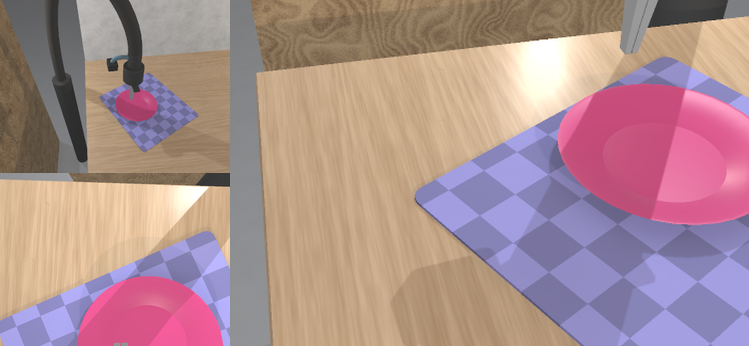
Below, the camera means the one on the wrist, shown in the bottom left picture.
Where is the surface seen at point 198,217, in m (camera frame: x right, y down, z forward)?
(0.111, -0.056, 0.252)

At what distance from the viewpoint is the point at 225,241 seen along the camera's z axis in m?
0.248

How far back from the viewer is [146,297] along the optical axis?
0.241 meters

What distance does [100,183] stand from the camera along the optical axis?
26.2 cm

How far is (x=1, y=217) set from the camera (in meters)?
0.270

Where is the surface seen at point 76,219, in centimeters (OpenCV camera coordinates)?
(-5.3, -5.5, 26.2)

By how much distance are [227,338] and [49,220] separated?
0.930 ft

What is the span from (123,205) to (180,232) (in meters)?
0.086

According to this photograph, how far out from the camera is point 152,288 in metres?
0.237

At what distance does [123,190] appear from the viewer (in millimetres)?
259

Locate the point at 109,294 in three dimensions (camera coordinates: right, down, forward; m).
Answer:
(-0.007, 0.043, 0.237)

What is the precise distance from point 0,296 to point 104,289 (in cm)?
14.6

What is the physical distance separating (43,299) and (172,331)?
17.8 cm

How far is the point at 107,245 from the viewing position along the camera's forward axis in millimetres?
259

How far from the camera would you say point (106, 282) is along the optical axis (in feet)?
0.835

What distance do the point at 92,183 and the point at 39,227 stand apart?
0.097 m

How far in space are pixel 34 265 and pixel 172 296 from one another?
189 mm

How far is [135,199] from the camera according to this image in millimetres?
258
